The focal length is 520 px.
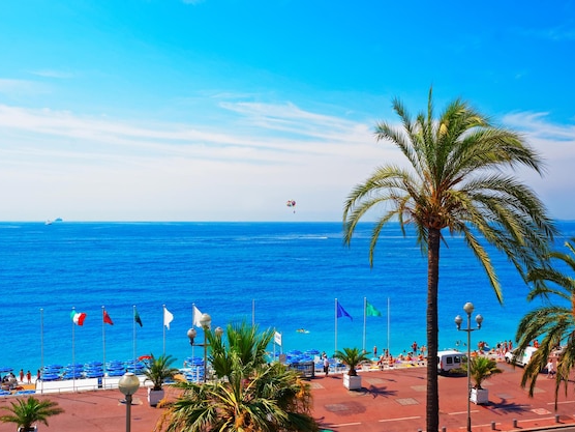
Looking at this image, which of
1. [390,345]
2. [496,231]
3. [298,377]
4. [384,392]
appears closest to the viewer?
[298,377]

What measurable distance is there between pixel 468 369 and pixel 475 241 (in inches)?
347

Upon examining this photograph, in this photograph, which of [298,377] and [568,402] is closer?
[298,377]

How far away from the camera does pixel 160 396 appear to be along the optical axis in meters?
23.4

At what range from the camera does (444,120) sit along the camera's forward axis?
1384 centimetres

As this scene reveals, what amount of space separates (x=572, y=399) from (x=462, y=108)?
1781 cm

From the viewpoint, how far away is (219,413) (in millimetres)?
9771

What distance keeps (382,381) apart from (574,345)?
13703 mm

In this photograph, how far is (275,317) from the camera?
66.6 metres

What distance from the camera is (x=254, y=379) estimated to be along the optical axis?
9897 millimetres

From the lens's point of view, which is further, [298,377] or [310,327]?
[310,327]

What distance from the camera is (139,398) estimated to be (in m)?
24.6

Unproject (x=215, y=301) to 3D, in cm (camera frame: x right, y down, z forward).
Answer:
(-1057, 1264, 7623)

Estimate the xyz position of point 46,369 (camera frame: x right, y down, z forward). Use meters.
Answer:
(-16.73, 10.61, 36.01)

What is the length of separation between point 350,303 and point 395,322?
13.2 m

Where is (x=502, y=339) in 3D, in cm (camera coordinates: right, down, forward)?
(2395, 1374, 5748)

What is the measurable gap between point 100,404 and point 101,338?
35853 mm

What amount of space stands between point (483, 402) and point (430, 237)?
44.8ft

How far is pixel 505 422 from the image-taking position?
21.5m

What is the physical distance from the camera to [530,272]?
566 inches

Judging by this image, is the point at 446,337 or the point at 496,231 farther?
the point at 446,337

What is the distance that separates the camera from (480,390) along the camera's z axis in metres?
23.8

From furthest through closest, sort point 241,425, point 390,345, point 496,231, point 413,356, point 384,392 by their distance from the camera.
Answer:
point 390,345 > point 413,356 > point 384,392 > point 496,231 > point 241,425
